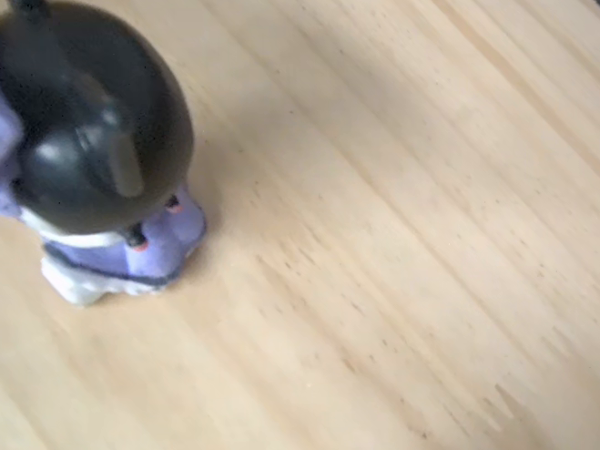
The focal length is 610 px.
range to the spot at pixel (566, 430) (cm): 12
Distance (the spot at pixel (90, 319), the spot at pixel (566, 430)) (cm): 10
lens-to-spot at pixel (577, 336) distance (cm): 13
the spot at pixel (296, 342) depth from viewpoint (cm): 14
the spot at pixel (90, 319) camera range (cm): 14
